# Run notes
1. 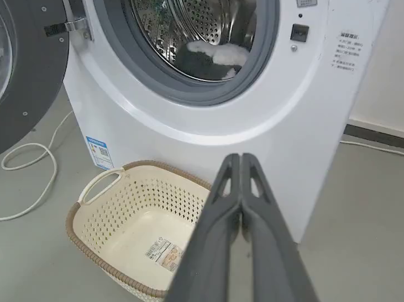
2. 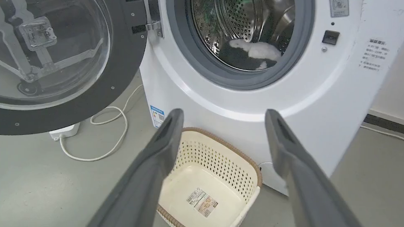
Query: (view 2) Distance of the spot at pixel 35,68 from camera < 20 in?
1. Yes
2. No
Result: 1.
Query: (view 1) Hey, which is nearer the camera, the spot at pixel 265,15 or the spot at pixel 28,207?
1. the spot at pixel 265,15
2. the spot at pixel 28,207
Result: 1.
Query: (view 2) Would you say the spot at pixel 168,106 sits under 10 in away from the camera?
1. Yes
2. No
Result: 2.
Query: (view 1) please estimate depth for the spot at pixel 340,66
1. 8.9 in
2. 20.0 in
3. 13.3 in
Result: 3.
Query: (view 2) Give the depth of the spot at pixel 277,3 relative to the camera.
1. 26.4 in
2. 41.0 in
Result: 1.
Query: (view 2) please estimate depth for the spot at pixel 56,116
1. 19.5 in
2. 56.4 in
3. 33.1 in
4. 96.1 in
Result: 1.
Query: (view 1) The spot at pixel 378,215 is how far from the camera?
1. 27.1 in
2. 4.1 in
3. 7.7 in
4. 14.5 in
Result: 1.
